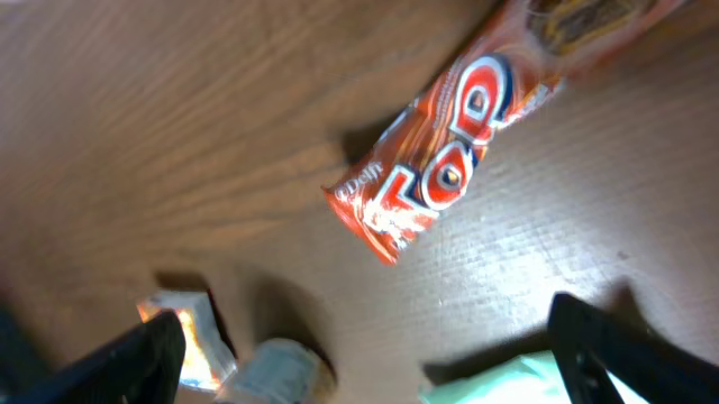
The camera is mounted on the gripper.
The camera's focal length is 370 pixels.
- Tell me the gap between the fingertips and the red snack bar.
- Around 0.10 m
